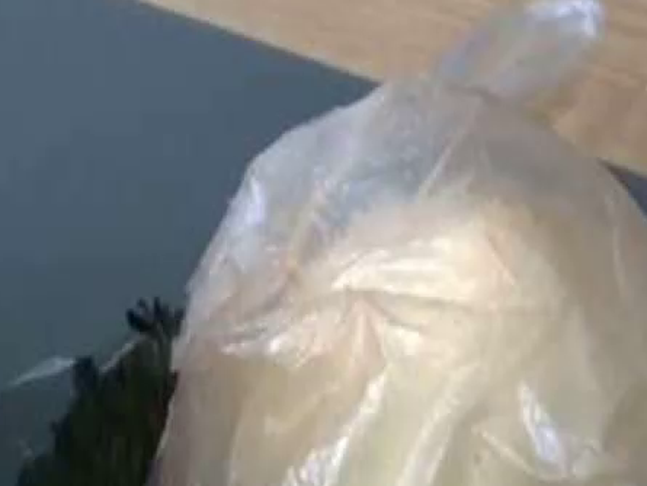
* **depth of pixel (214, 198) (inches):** 7
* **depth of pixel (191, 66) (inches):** 8
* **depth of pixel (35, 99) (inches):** 8
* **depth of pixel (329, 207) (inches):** 5
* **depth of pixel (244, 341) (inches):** 4
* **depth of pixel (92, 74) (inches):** 9
